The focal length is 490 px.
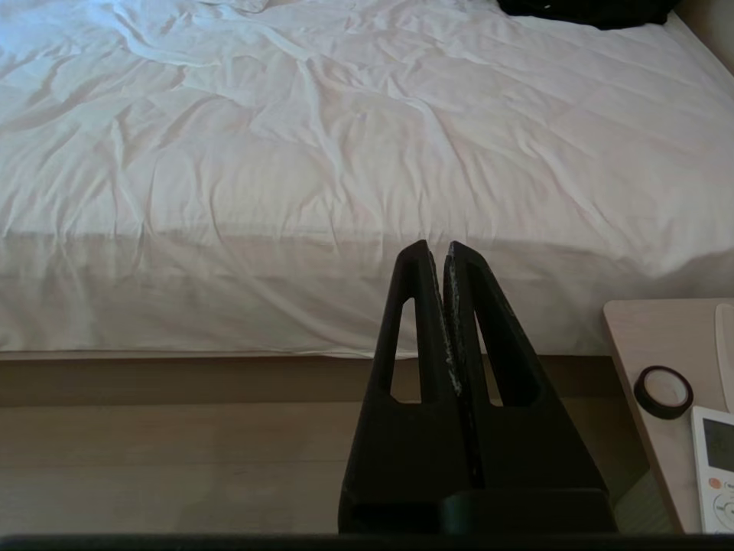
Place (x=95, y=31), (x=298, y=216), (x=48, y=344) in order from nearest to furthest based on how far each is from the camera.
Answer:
(x=298, y=216) → (x=48, y=344) → (x=95, y=31)

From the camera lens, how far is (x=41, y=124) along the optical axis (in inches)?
30.59

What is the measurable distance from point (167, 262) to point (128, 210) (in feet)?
0.27

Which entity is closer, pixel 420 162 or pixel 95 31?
pixel 420 162

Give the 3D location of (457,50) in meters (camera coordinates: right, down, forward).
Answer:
(0.172, -0.427, 0.924)

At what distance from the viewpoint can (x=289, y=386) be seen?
3.391ft

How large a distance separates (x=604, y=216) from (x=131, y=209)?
0.62m

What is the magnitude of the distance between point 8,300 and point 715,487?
88.8cm

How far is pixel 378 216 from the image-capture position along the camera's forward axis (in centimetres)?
63.7

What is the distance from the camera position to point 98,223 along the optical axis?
0.66 m

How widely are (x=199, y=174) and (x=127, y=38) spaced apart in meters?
0.50

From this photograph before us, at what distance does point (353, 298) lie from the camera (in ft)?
2.23

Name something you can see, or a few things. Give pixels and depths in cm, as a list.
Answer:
- side table (649, 337): 58.1 cm
- tape roll (662, 391): 50.8 cm
- remote control (726, 466): 44.3 cm

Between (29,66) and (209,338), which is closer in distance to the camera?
(209,338)

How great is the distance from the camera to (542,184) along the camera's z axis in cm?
65.6

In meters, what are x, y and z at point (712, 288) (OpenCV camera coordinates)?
(0.494, 0.018, 0.664)

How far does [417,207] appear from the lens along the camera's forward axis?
63.9cm

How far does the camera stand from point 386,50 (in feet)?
3.02
